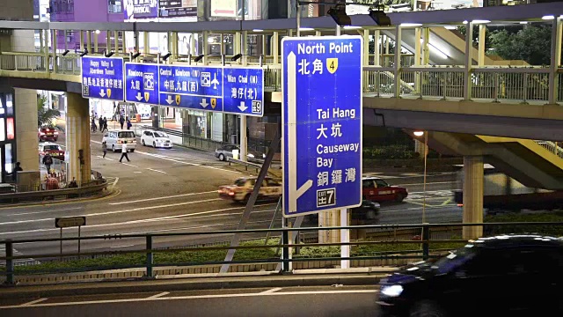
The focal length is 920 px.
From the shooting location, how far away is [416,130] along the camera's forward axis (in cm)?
2286

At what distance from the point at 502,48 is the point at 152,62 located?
47.8 feet

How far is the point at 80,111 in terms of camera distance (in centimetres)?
4175

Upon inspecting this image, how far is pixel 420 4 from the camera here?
3744 cm

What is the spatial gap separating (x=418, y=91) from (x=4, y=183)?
24090 mm

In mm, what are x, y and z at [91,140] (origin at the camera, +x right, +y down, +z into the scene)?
(-13276, -1263, 64312)

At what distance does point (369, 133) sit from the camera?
2189 inches

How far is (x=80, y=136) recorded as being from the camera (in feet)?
138

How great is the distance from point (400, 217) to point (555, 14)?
15.1 m

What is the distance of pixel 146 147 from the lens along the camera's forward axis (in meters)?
60.1

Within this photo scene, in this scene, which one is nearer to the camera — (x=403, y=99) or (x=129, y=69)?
(x=403, y=99)

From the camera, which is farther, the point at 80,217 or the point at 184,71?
the point at 184,71

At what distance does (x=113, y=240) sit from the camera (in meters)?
28.8

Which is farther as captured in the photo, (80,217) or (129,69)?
(129,69)

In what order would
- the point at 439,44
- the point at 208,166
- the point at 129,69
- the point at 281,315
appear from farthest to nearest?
the point at 208,166, the point at 129,69, the point at 439,44, the point at 281,315

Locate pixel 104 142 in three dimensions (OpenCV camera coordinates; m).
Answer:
(-11.00, -1.01, 56.97)

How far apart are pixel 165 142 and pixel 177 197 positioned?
2106cm

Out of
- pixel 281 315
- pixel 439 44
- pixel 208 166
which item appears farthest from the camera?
pixel 208 166

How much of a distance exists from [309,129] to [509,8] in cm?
657

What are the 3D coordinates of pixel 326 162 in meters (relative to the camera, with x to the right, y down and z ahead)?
(0.76, 0.07, 15.36)

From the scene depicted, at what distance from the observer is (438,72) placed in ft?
70.8

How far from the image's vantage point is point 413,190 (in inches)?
1569

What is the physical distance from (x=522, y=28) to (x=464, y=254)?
1135 inches
